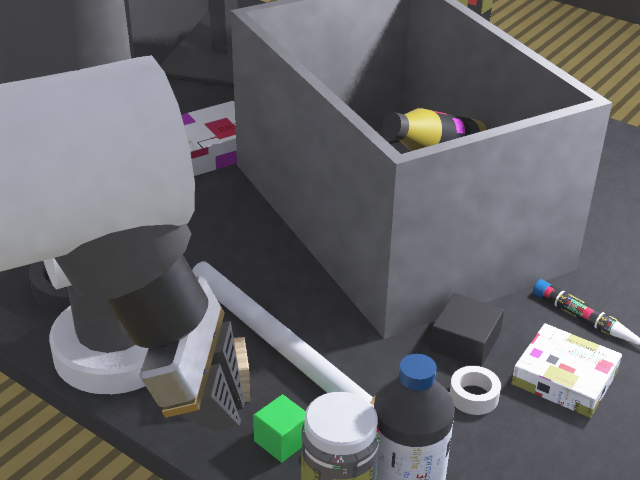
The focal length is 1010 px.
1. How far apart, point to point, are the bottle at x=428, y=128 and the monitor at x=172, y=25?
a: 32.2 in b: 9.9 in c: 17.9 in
c: 17.9 in
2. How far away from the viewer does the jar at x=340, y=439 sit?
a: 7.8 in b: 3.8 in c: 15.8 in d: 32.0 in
d: 32.0 in
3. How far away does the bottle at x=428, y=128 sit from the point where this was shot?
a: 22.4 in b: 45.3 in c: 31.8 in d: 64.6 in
b: 45.3 in
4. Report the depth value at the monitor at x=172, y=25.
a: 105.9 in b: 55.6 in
b: 55.6 in
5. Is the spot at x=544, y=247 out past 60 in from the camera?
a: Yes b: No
b: No
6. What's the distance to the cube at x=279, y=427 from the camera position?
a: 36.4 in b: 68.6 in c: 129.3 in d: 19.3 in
a: 36.4 in
